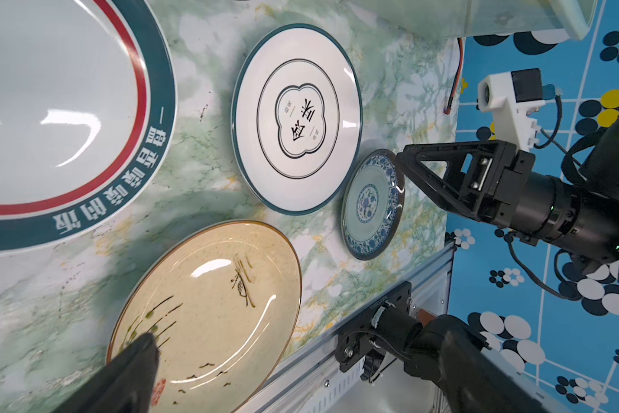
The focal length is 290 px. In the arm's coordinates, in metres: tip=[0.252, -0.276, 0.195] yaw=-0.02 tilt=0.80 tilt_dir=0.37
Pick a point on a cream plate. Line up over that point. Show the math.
Cream plate: pixel (215, 299)
Going straight down, the gripper lands at: (130, 220)
Offset right in the picture ≈ 0.063 m
Offset up in the picture ≈ -0.086 m
Picture right, in the arm's axes = (cos(yaw), sin(yaw)) = (cos(-0.02), sin(-0.02)) = (1.000, -0.020)
Picture up, in the arm's axes = (-sin(yaw), cos(yaw)) = (0.020, 1.000)
Move = offset right × picture right + offset up × picture up = 0.063 × (1.000, -0.020) + (-0.086) × (0.020, 1.000) = (0.061, -0.087) m
New position = tip + move = (0.252, -0.276) + (0.061, -0.087) = (0.313, -0.363) m
Distance to move = √(0.061² + (-0.087)²) = 0.106 m
Already lined up (within 0.02 m)? 0.106 ≥ 0.02, so no
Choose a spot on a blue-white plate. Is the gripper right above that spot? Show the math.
Blue-white plate: pixel (373, 198)
Going straight down, the gripper lands at: (130, 220)
Offset right in the picture ≈ 0.330 m
Offset up in the picture ≈ -0.037 m (measured parallel to the ground, though from here the point appears above the landing spot)
Picture right, in the arm's axes = (cos(yaw), sin(yaw)) = (cos(-0.02), sin(-0.02)) = (1.000, -0.020)
Picture up, in the arm's axes = (-sin(yaw), cos(yaw)) = (0.020, 1.000)
Move = offset right × picture right + offset up × picture up = 0.330 × (1.000, -0.020) + (-0.037) × (0.020, 1.000) = (0.329, -0.044) m
New position = tip + move = (0.252, -0.276) + (0.329, -0.044) = (0.581, -0.320) m
Distance to move = √(0.329² + (-0.044)²) = 0.332 m
Lined up (within 0.02 m)? 0.332 ≥ 0.02, so no
